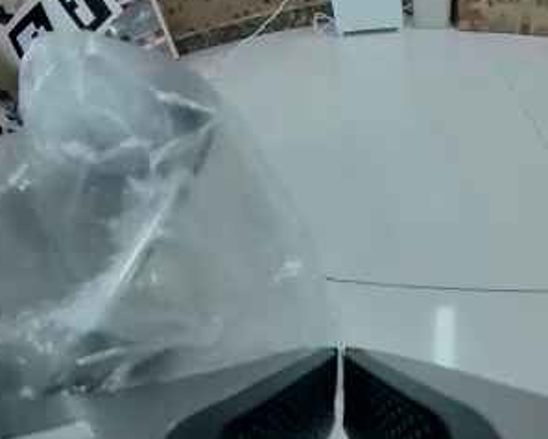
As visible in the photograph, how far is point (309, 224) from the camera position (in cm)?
45.8

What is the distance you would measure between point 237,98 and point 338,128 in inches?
18.05

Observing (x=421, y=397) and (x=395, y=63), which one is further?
(x=395, y=63)

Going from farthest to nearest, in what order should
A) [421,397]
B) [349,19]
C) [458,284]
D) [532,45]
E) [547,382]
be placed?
1. [349,19]
2. [532,45]
3. [458,284]
4. [547,382]
5. [421,397]

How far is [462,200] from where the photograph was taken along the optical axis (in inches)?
14.86

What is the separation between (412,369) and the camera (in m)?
0.081

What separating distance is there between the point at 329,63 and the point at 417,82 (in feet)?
1.231

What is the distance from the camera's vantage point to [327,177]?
51.6 cm

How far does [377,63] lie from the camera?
0.810 metres

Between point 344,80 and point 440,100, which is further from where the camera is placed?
point 344,80

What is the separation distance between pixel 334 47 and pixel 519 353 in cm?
120.6

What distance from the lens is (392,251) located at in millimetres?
370

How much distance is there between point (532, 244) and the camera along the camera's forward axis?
0.286 m

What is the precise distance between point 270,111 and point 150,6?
1.598m

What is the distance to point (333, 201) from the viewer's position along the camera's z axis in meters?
0.471

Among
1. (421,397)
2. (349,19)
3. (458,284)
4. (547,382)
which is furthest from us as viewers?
(349,19)

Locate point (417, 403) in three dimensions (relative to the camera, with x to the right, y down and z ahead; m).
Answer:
(0.038, 0.054, 0.064)

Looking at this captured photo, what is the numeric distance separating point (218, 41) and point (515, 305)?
2125 mm

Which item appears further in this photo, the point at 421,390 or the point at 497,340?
the point at 497,340

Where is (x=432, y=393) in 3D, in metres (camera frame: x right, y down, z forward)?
(0.044, 0.052, 0.065)

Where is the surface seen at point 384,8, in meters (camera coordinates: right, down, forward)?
(0.429, -0.915, 0.950)

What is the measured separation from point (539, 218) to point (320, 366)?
1.429ft

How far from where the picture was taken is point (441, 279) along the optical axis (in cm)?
31.6
